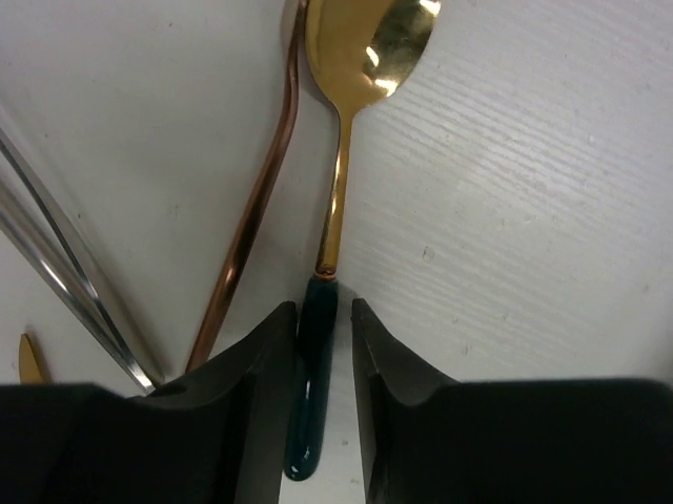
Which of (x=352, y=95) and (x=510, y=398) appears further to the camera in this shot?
(x=352, y=95)

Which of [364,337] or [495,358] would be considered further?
[495,358]

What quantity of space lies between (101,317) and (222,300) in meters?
0.048

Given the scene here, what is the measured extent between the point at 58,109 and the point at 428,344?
15.2 cm

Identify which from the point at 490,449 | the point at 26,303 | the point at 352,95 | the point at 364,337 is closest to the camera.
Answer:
the point at 490,449

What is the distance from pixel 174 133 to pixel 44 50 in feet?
0.151

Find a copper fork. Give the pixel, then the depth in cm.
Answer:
(252, 219), 14.1 cm

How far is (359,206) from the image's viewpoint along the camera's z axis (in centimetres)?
14.3

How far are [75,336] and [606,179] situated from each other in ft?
0.658

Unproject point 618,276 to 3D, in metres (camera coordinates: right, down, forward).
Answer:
(0.102, 0.008, 0.149)

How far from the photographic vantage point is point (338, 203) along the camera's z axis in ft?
0.459

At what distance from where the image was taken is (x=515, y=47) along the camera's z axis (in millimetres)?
129

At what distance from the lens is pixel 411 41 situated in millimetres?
125

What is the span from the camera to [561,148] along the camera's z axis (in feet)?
0.449

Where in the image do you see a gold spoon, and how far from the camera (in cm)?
(373,41), 12.3 cm

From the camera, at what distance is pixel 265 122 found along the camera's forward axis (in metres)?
0.135

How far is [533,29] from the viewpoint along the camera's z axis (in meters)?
0.127

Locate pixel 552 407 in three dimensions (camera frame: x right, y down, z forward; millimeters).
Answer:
(17, 12, 33)

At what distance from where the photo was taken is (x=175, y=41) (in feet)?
0.422
